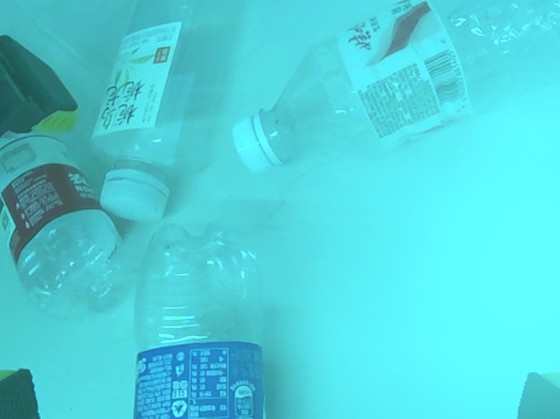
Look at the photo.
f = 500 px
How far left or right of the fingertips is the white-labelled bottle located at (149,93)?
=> left 8.0 cm
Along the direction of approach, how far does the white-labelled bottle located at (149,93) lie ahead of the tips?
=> 24.4 cm
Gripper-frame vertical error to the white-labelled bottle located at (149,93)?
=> up 0.3 cm
